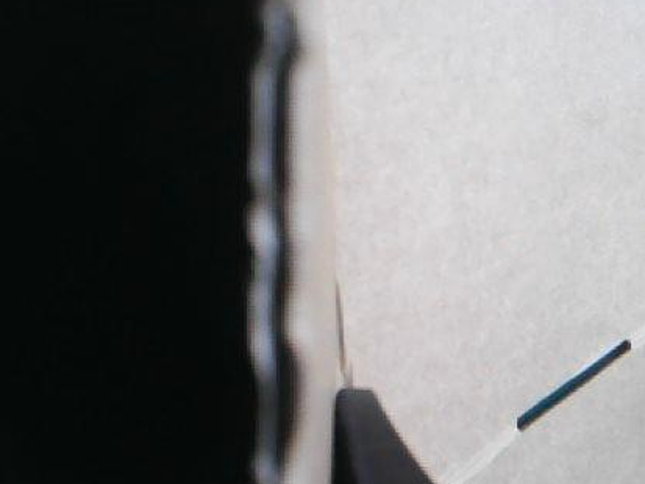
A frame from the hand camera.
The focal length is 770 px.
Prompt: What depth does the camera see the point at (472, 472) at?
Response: approximately 17.9cm

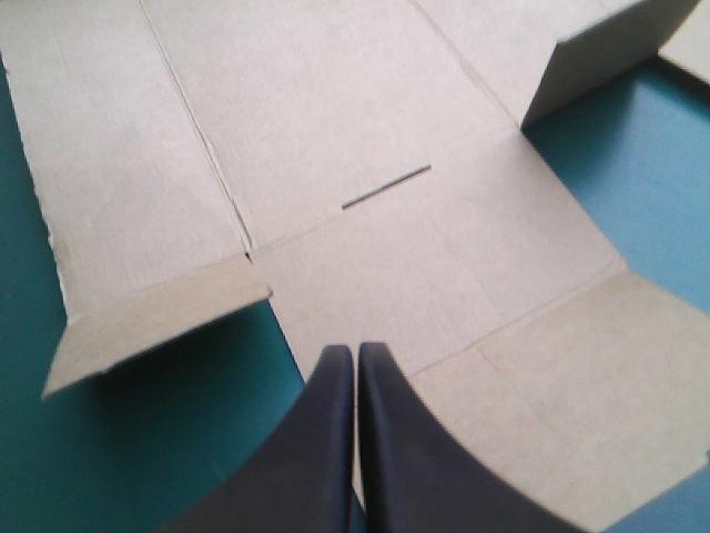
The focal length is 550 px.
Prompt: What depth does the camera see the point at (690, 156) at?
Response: approximately 31.6cm

